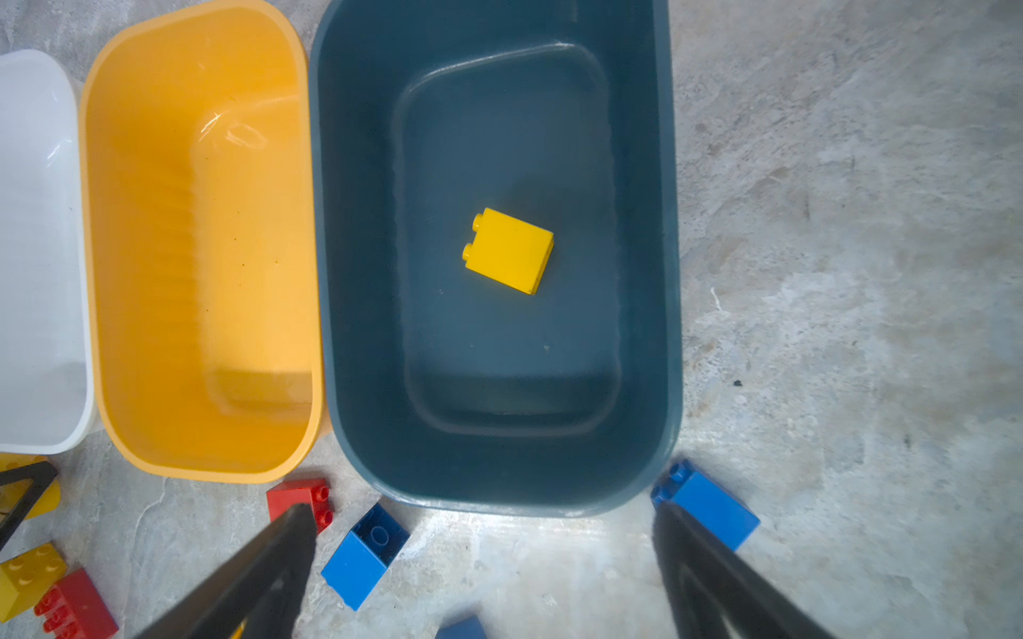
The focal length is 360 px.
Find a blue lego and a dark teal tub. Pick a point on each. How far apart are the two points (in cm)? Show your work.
Blue lego: at (353, 571), depth ≈ 22.1 cm
Dark teal tub: at (506, 400), depth ≈ 22.4 cm
Gap across the image ≈ 13.6 cm
Depth gap = 22.4 - 22.1 = 0.3 cm
Total distance = √(gap across the image² + depth gap²) = √(13.6² + 0.3²) = 13.6 cm
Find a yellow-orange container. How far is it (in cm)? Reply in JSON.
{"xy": [197, 165], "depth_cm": 27.2}
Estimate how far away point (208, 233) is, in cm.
27.4
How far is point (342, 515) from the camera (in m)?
0.259
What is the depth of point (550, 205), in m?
0.215
